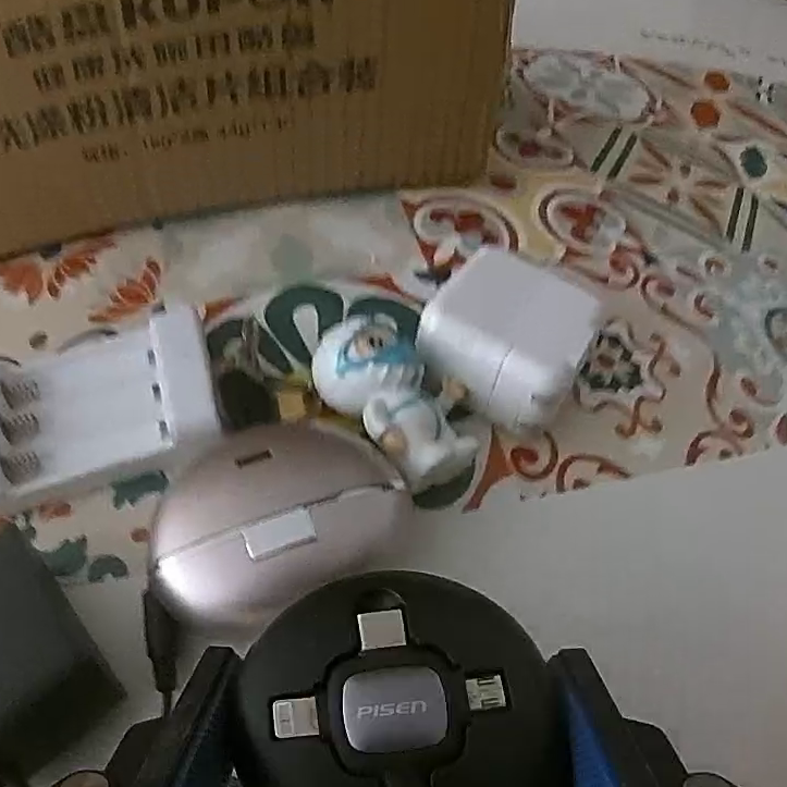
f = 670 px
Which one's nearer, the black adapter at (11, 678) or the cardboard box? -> The black adapter
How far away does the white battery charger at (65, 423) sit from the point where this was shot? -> 17.9 centimeters
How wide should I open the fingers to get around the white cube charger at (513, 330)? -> 4.4 centimeters
